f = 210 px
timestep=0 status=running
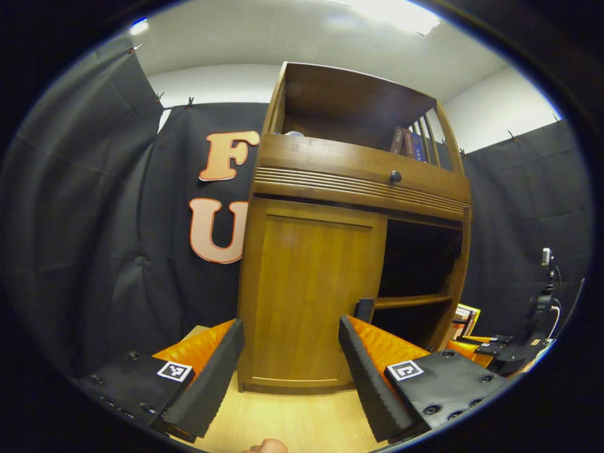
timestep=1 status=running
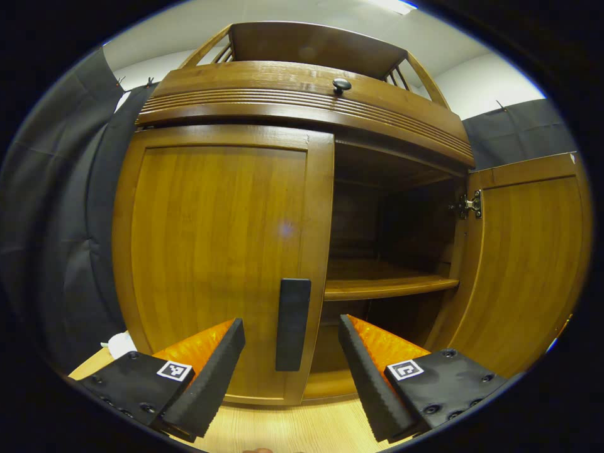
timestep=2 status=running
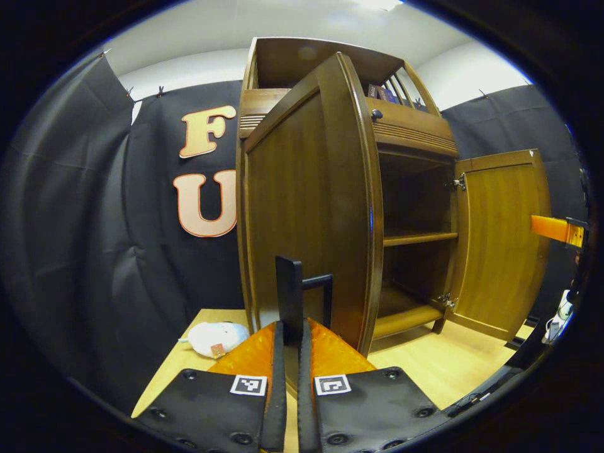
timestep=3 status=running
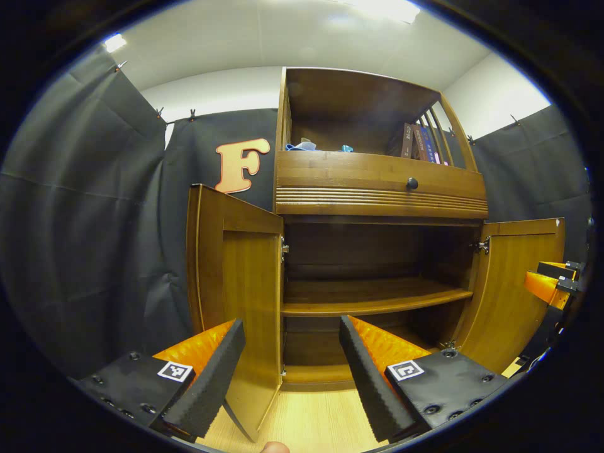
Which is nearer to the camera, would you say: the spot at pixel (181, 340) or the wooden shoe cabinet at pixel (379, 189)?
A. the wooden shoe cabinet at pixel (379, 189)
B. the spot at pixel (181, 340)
A.
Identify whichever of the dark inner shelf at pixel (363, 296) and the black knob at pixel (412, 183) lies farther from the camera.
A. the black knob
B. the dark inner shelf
B.
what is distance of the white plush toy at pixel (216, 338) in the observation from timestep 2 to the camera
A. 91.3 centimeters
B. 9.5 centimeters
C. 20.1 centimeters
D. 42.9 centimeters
D.
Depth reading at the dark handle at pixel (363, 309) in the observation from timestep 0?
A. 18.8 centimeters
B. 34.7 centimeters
B.
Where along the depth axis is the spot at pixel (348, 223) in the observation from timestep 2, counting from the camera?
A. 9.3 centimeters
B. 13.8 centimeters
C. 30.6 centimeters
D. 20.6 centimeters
B.
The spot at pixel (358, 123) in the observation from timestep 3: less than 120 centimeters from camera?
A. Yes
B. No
A.
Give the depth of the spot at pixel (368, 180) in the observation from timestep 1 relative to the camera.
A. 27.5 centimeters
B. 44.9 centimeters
B.
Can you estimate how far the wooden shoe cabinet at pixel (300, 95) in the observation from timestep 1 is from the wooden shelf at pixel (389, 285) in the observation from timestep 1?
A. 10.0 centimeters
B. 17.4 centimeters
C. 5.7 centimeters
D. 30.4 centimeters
D.
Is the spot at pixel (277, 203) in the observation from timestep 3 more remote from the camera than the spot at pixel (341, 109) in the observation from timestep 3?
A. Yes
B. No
B.
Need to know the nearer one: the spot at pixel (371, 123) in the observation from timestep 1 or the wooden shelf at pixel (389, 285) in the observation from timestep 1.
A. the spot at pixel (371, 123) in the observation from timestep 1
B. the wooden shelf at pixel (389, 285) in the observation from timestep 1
A.
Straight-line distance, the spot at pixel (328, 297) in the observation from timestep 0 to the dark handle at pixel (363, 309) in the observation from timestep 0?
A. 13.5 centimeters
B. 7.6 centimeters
B.
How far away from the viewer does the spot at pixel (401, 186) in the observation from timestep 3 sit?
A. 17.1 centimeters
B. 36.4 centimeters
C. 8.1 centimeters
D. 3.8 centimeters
B.
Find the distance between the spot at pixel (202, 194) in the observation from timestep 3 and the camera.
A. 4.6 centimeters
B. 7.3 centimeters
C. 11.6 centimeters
C.
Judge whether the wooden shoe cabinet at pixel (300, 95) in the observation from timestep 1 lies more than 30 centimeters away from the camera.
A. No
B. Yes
A.
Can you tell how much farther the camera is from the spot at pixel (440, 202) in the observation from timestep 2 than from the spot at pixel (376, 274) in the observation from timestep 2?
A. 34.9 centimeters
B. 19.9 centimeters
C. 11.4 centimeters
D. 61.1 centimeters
A.
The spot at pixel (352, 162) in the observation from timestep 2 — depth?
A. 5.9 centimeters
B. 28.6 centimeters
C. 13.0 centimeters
C.
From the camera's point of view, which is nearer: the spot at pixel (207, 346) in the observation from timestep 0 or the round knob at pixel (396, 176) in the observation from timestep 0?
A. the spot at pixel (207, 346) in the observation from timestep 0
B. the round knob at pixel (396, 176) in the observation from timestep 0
A.
